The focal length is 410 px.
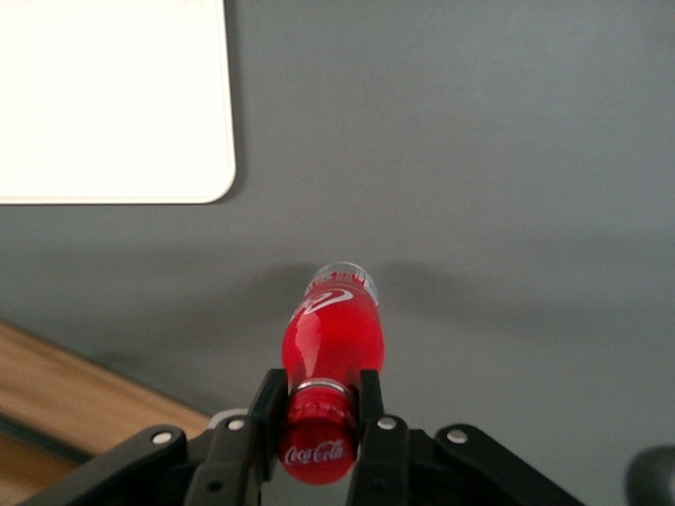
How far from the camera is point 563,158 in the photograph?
0.366 m

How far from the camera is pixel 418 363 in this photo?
0.423m

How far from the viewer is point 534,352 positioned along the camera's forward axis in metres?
0.419

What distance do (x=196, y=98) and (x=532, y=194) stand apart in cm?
31.4

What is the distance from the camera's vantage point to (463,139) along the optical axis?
362 mm

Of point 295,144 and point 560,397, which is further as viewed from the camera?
point 560,397

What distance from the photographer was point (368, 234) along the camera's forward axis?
386 millimetres

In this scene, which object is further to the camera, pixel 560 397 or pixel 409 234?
pixel 560 397

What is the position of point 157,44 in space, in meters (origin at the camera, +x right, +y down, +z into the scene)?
(-0.157, -0.177, 0.342)

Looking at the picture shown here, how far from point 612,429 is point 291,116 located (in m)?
0.474

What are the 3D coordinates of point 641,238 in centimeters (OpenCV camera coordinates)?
(28.7, -1.4, 38.6)

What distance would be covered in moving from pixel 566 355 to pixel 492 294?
0.359ft

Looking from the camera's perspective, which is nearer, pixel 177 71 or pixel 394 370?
pixel 177 71

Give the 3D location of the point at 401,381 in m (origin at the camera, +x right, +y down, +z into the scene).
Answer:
(0.062, 0.135, 0.429)

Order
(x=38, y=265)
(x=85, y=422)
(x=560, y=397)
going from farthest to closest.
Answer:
(x=560, y=397), (x=38, y=265), (x=85, y=422)

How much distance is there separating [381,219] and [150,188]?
0.216 m

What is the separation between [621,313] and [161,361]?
475mm

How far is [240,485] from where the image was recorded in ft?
0.273

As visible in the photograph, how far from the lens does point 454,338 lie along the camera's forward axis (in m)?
0.415

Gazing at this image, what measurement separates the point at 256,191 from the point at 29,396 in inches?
10.70

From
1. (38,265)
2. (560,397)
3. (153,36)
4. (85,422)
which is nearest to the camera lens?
(153,36)

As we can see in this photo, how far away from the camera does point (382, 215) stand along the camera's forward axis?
38.1 centimetres

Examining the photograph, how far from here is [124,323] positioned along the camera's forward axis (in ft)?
1.356
